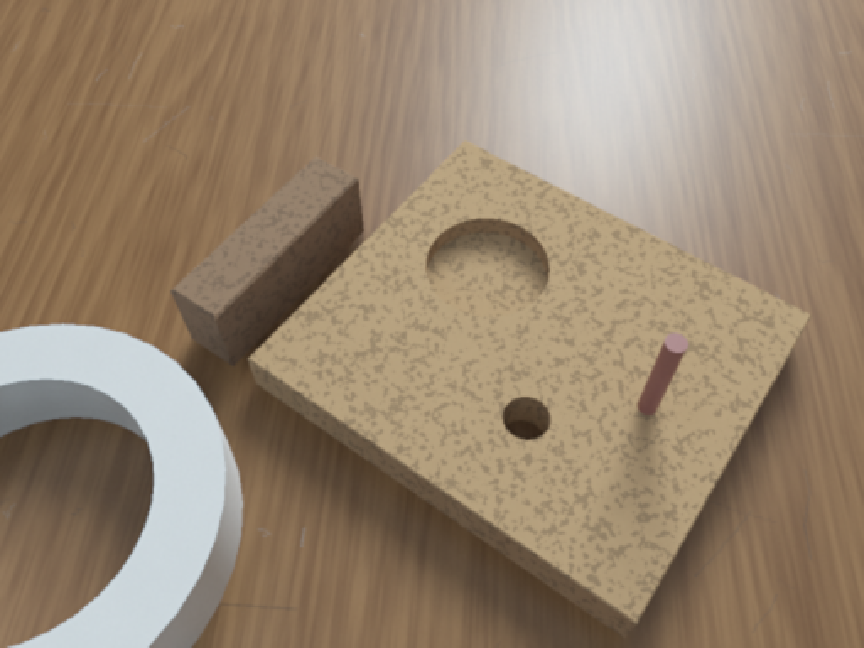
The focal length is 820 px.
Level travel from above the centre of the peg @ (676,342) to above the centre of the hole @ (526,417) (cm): 4
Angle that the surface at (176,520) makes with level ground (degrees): 0
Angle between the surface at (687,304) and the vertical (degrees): 90
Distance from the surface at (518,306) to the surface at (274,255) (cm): 8
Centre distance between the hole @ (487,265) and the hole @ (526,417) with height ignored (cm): 6
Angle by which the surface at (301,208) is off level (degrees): 0
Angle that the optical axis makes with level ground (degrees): 56
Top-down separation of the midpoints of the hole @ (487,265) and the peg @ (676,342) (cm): 7
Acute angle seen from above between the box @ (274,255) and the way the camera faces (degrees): 35
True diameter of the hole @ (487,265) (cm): 4
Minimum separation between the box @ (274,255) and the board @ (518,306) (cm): 1
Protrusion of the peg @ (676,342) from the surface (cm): 4
